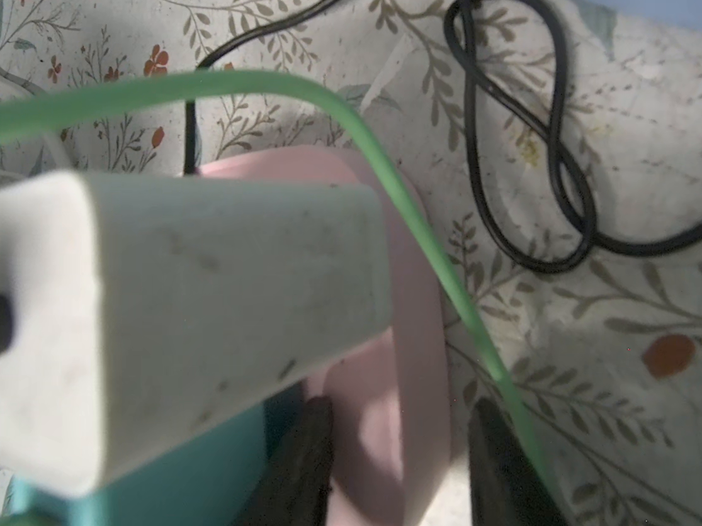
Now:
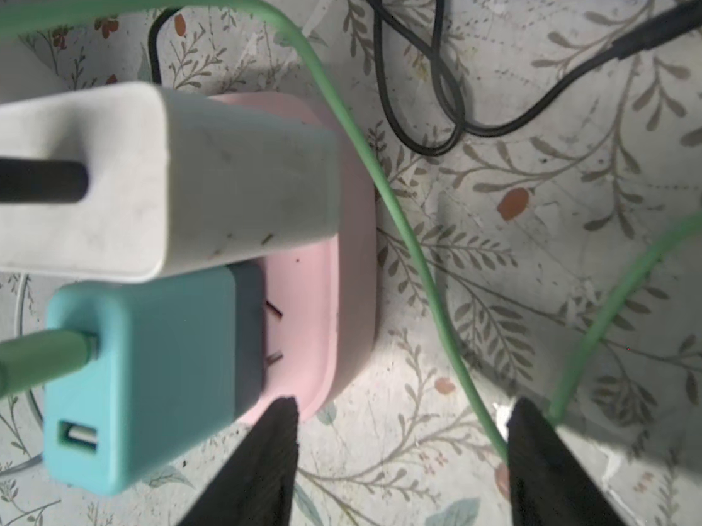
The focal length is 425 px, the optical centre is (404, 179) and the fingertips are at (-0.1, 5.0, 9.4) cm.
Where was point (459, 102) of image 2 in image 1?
[587, 202]
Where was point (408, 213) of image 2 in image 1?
[501, 339]
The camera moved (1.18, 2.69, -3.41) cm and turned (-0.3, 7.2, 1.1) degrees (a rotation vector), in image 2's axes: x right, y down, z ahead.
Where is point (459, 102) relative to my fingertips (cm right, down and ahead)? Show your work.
Match in image 1: (587, 202)
Lens distortion: small
With the camera's turn undone = (587, 202) rotated by (0.3, -7.2, -1.1) degrees = (527, 196)
Shift in y = 196 - 102 = 94 px
Pixels from centre = 196 - 179 = 17 px
Depth = (focal length × move down - pixels from centre × move ahead) / shift = (425 × 2.69 - 17 × (-3.41)) / 94 = (1143.25 - (-57.97)) / 94 = 1201.22 / 94 = 12.8 cm
Right of the camera = (x - centre x) × depth / focal length = (459 - 404) × 12.8 / 425 = 1.7 cm
Down from the camera = (y - centre y) × depth / focal length = (102 - 179) × 12.8 / 425 = -2.3 cm
From the fingertips = (right, down, depth) - fingertips = (1.7, -2.3, 12.8) - (-0.1, 5.0, 9.4) = (1.8, -7.3, 3.4) cm
Between the fingers? no
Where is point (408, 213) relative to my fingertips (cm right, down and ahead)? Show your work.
Match in image 1: (501, 339)
Lens distortion: small
With the camera's turn undone = (501, 339) rotated by (0.3, -7.2, -1.1) degrees = (449, 332)
Shift in y = 332 - 213 = 119 px
Pixels from centre = 332 - 179 = 153 px
Depth = (focal length × move down - pixels from centre × move ahead) / shift = (425 × 2.69 - 153 × (-3.41)) / 119 = (1143.25 - (-521.73)) / 119 = 1664.98 / 119 = 14.0 cm
Right of the camera = (x - centre x) × depth / focal length = (408 - 404) × 14.0 / 425 = 0.1 cm
Down from the camera = (y - centre y) × depth / focal length = (213 - 179) × 14.0 / 425 = 1.1 cm
From the fingertips = (right, down, depth) - fingertips = (0.1, 1.1, 14.0) - (-0.1, 5.0, 9.4) = (0.2, -3.9, 4.6) cm
Between the fingers? no
